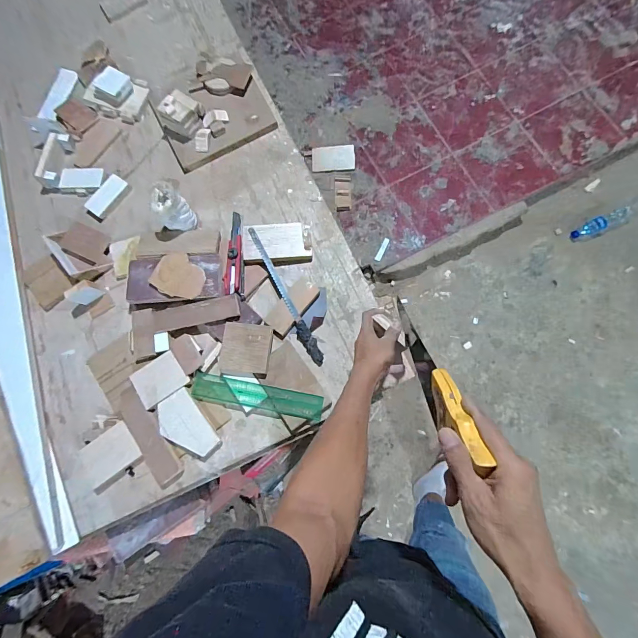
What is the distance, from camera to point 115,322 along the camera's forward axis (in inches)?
28.02

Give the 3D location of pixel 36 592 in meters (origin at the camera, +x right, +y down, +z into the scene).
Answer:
(-0.917, 0.887, 1.117)

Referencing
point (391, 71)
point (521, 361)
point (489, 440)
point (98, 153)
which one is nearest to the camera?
point (489, 440)

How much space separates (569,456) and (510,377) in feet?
1.07

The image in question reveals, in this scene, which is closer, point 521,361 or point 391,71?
point 521,361

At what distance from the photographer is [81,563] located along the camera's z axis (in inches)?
47.31

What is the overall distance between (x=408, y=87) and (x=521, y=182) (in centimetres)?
61.7

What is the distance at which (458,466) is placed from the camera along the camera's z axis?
310 mm

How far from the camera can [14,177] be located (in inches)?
32.21

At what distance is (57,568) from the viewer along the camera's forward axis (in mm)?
1160

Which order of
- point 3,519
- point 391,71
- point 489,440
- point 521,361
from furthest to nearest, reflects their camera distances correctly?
point 391,71 → point 521,361 → point 3,519 → point 489,440

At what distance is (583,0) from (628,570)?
2186 millimetres

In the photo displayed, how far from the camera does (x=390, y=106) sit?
4.739 ft

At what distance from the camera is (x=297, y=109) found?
1483 mm

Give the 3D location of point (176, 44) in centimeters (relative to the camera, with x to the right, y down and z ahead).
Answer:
(-36.1, -69.6, 87.3)

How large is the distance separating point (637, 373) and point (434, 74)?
141.8 centimetres

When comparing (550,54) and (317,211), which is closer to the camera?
(317,211)

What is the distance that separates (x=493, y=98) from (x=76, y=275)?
1.62 meters

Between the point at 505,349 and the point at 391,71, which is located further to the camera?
the point at 391,71

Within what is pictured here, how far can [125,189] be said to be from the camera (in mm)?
785

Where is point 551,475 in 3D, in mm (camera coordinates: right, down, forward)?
(824, 554, 1218)

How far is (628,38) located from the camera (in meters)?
1.41

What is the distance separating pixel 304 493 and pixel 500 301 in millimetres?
1256
